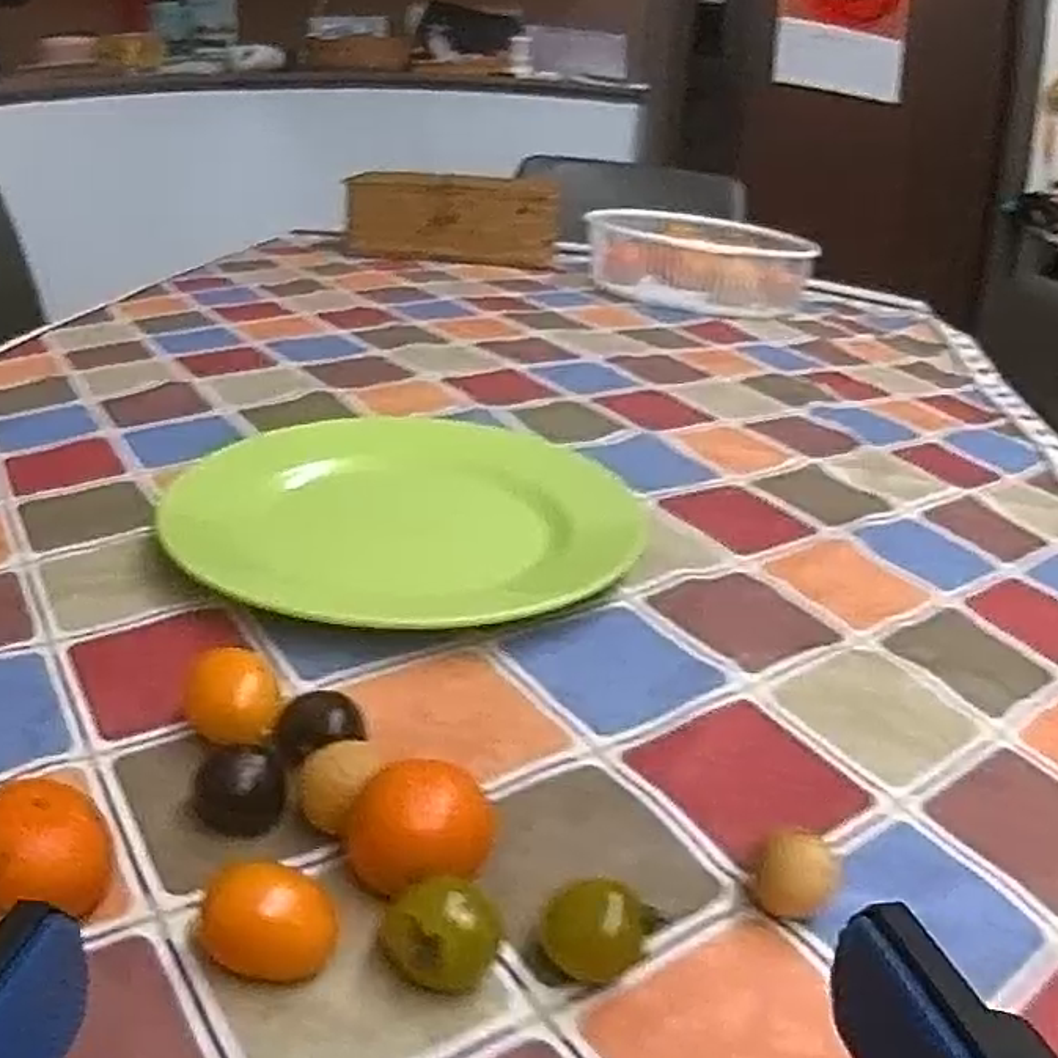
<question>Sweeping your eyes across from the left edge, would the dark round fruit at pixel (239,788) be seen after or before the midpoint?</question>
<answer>before</answer>
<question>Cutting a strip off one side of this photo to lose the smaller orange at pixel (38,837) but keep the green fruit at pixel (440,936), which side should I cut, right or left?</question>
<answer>left</answer>
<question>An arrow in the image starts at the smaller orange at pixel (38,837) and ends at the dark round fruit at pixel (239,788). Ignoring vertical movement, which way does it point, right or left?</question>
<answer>right</answer>
